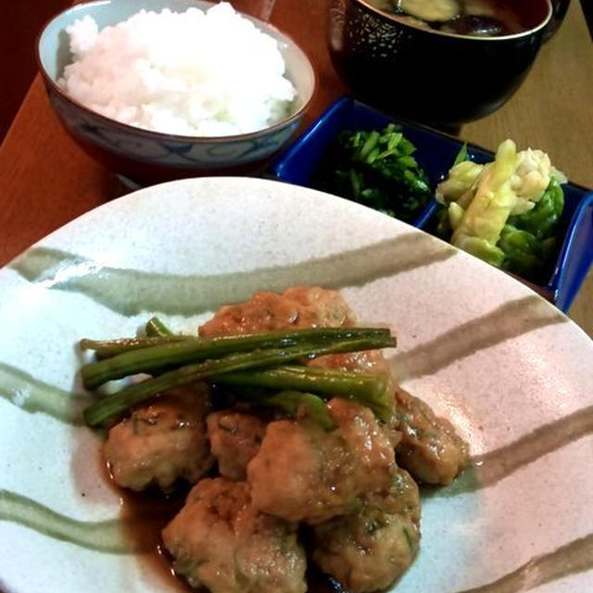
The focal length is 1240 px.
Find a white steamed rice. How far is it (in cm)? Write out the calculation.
Pixel: (181, 71)
Edge pixels: (69, 64), (290, 82)
Apparent span = √((290 − 69)² + (82 − 64)²) = 222 px
Physical span ≈ 8.9 cm
Distance from the camera = focal length × physical span ÷ apparent span = 1240 × 8.9 ÷ 222 = 49.7 cm
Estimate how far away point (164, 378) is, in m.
0.40
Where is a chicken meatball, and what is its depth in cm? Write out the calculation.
Pixel: (281, 312)
Edge pixels: (199, 329), (346, 305)
Apparent span = √((346 − 199)² + (329 − 305)²) = 149 px
Physical span ≈ 5.0 cm
Distance from the camera = focal length × physical span ÷ apparent span = 1240 × 5.0 ÷ 149 = 41.6 cm
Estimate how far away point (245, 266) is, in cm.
45.9
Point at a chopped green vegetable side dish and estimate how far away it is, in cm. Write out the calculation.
Pixel: (504, 208)
Edge pixels: (452, 166), (552, 249)
Apparent span = √((552 − 452)² + (249 − 166)²) = 130 px
Physical span ≈ 5.5 cm
Distance from the camera = focal length × physical span ÷ apparent span = 1240 × 5.5 ÷ 130 = 52.5 cm
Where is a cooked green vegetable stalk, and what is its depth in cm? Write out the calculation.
Pixel: (220, 367)
Edge pixels: (84, 411), (390, 336)
Apparent span = √((390 − 84)² + (411 − 336)²) = 315 px
Physical span ≈ 10.2 cm
Distance from the camera = focal length × physical span ÷ apparent span = 1240 × 10.2 ÷ 315 = 40.2 cm
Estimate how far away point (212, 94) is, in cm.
49.4
